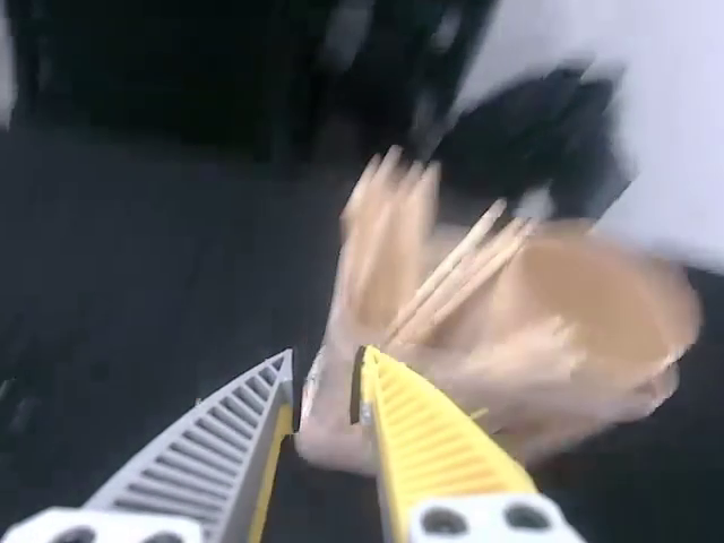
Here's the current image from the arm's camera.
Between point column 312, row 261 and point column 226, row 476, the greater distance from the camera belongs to point column 312, row 261.
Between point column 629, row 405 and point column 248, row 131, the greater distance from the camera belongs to point column 248, row 131.
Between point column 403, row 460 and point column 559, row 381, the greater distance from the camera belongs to point column 559, row 381.
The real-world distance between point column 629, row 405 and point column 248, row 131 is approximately 0.644 m.
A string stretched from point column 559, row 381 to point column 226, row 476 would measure 0.203 m.
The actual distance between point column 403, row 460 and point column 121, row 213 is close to 0.398 m.
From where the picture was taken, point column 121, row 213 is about 0.425 m away.
